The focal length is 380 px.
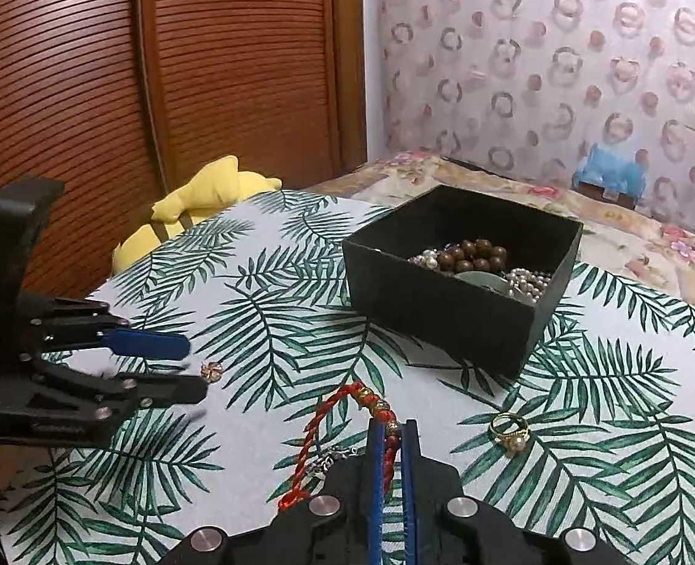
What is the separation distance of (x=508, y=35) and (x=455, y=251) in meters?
1.980

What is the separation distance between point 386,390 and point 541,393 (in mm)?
91

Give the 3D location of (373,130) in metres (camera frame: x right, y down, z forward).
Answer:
(0.150, -1.020, 2.387)

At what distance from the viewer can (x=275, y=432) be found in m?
0.193

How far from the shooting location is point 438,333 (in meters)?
0.224

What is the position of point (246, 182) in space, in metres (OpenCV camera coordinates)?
(-0.217, -0.218, 0.775)

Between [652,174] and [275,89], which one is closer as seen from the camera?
[275,89]

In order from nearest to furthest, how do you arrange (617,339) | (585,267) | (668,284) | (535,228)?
(617,339), (535,228), (585,267), (668,284)

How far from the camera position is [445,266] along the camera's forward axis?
0.271 m

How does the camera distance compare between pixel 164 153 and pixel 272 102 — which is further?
pixel 272 102

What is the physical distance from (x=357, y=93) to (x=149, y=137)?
5.321 ft

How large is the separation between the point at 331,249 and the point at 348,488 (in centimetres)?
28.1

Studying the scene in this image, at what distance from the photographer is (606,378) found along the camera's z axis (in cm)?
18.9

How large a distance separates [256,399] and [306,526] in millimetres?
154

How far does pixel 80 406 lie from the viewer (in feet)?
0.427

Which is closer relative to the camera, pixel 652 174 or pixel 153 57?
pixel 153 57

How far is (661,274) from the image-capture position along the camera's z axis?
77.1 cm

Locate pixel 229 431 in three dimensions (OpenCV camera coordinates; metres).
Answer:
(-0.069, 0.082, 0.196)

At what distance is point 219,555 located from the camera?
5.9cm

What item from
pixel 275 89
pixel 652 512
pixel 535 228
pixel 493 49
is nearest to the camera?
pixel 652 512

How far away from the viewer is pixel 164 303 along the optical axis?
0.318 meters

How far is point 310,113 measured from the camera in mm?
1275

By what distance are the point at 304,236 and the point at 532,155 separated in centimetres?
189.3
